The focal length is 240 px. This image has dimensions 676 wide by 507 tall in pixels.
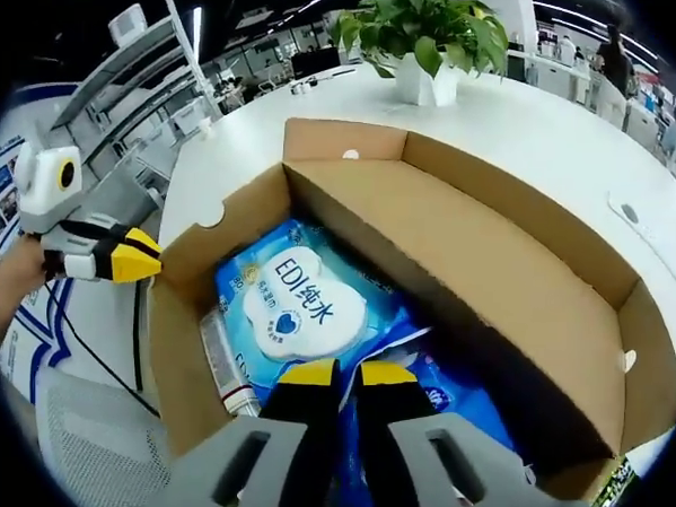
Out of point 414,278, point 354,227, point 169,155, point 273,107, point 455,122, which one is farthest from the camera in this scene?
point 169,155

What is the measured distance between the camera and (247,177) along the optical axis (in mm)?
405

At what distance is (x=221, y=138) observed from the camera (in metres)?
0.726

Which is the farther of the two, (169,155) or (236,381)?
(169,155)

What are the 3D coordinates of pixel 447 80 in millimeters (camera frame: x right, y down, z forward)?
(230, -371, 369)

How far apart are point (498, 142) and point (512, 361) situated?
355mm

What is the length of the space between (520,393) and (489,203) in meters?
0.175

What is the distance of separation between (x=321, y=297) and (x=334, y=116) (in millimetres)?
485

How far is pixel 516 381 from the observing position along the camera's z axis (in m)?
0.065

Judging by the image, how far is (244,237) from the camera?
0.670ft

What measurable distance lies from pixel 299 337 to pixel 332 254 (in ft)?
0.213

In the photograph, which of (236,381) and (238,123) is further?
(238,123)

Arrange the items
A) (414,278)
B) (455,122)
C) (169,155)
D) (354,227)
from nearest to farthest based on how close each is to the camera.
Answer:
(414,278), (354,227), (455,122), (169,155)

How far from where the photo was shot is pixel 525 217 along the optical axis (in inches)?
6.27

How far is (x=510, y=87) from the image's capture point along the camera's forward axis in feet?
1.497

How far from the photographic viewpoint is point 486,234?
0.134 metres

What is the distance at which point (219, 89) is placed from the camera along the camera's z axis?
14.001ft

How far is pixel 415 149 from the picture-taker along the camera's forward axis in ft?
0.795

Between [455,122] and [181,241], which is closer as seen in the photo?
[181,241]

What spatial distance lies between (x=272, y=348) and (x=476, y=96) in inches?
25.96

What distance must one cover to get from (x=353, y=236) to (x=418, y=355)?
7.7 cm

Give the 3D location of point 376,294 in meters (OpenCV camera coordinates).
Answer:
(0.023, 0.024, 0.140)

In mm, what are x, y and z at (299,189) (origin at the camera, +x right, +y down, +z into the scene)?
(-31, -51, 182)
